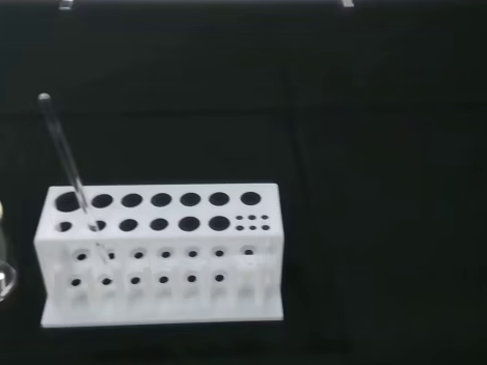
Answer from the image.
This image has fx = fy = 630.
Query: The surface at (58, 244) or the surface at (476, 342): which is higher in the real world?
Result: the surface at (58, 244)
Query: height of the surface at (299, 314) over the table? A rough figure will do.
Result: 0 inches
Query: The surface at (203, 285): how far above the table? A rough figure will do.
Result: 1 inch
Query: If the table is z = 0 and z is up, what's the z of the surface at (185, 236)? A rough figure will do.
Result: 3 inches
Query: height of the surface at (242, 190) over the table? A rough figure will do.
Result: 3 inches
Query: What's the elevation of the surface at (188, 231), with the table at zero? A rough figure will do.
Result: 3 inches
